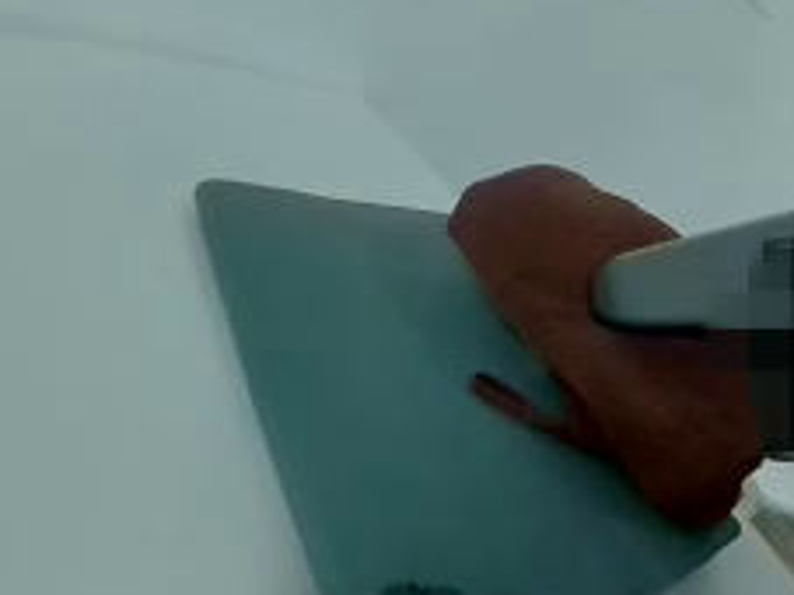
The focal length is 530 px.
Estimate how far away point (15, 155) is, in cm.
21.1
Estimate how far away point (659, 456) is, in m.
0.17
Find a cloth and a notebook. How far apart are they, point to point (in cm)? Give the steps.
Cloth: pixel (575, 309), depth ≈ 19.0 cm
Notebook: pixel (369, 418), depth ≈ 17.1 cm
Gap across the image ≈ 8.2 cm
Depth gap = 19.0 - 17.1 = 1.9 cm
Total distance = √(gap across the image² + depth gap²) = √(8.2² + 1.9²) = 8.4 cm
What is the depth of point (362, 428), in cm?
16.7
